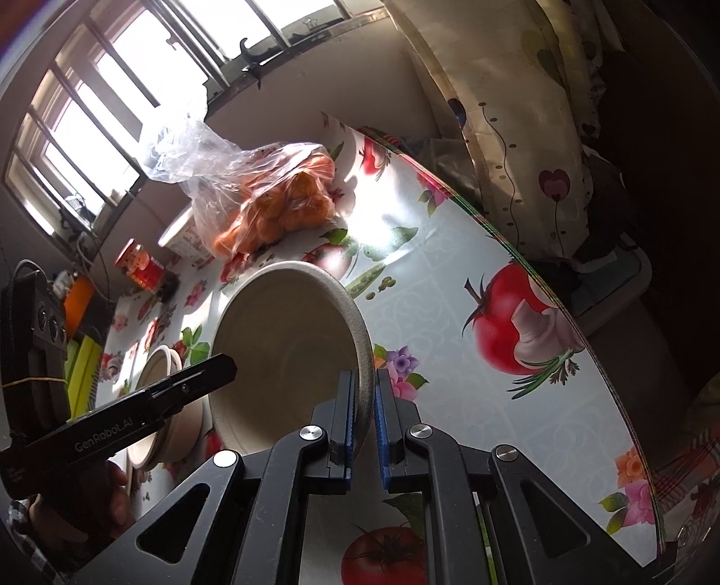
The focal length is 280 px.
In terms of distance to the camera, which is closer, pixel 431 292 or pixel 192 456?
pixel 431 292

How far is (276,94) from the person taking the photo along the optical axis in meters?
0.404

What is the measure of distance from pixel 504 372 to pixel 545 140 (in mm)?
279

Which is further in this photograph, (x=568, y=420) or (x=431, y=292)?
(x=431, y=292)

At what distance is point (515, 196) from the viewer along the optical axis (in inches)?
11.68

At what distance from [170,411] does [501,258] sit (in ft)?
0.688

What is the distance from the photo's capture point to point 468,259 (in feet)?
0.586

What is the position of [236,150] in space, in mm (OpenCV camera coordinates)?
(-156, -200, 289)

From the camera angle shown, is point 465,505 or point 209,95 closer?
point 465,505

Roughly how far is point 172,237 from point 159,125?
0.215 m

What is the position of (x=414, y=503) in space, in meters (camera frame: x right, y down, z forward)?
(0.030, 0.106, 0.119)

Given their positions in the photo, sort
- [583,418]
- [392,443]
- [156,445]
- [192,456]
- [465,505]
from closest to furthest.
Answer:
[465,505]
[392,443]
[583,418]
[156,445]
[192,456]

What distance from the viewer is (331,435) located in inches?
3.08

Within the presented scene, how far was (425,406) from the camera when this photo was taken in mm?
148

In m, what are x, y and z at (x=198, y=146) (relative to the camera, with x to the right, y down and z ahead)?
(-0.151, -0.150, 0.197)

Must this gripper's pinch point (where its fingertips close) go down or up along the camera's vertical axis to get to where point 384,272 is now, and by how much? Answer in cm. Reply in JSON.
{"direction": "up", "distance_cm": 6.4}

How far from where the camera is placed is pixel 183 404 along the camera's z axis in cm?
12.2

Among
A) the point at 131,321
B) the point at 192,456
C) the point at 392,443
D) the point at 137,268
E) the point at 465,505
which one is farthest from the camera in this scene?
the point at 131,321

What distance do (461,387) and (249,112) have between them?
581 millimetres

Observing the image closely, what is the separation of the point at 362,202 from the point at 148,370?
314mm

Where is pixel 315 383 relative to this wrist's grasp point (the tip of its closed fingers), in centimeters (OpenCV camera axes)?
(-3.0, 1.4, 4.6)

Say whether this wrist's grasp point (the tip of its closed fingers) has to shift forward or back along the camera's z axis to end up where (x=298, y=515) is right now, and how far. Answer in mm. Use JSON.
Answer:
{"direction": "back", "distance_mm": 78}

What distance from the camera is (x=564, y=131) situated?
0.655 ft

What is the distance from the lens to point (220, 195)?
1.050 feet

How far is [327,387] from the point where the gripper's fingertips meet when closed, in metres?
0.046

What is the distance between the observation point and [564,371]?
114 millimetres
